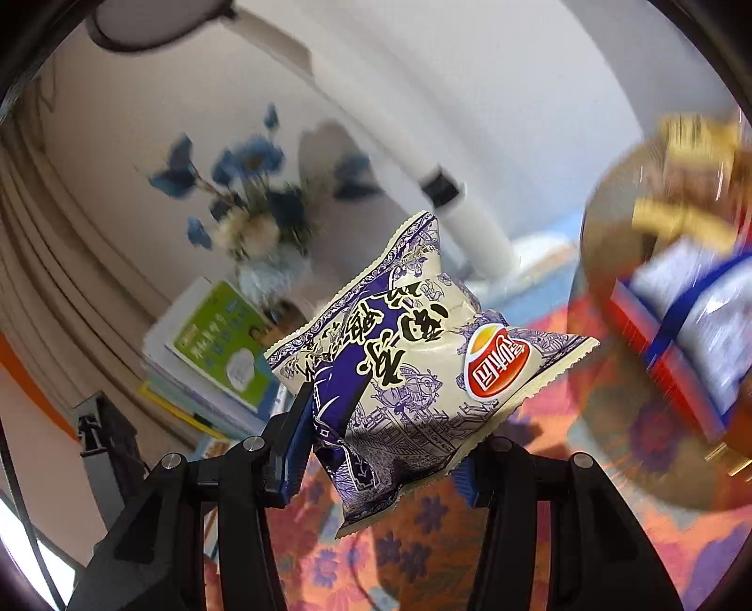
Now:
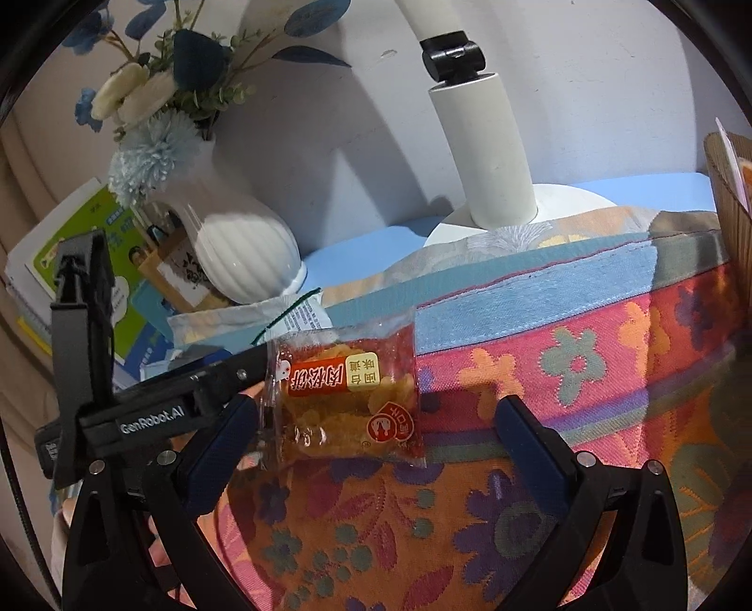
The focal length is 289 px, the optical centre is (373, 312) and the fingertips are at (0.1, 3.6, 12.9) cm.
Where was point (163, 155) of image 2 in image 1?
[284, 273]
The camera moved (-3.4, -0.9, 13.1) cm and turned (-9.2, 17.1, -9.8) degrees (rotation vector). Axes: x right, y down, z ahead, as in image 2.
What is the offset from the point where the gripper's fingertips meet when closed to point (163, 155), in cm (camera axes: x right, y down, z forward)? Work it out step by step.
Match in image 1: (284, 273)
Lens distortion: too large to triangulate
Depth by eye ≈ 13.6 cm
Right of the camera ≈ -14.4 cm
Down from the camera ≈ -10.7 cm
From the fingertips = (right, down, depth) - fingertips = (-14.4, -10.7, 13.6) - (0.1, 3.6, 12.9) = (-14.5, -14.3, 0.7) cm
If I closed now, would that point be between the fingertips? no
